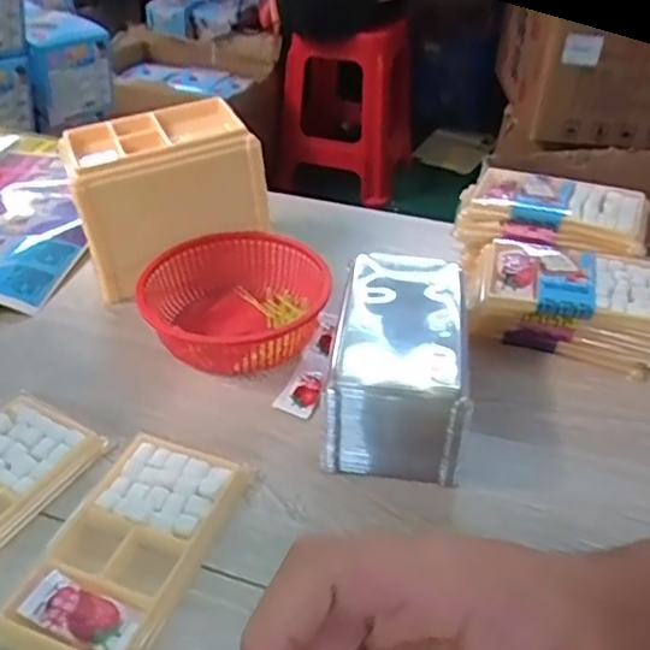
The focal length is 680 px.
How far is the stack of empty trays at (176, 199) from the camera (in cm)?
55.2
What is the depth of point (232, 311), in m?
0.486
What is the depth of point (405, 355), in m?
0.396
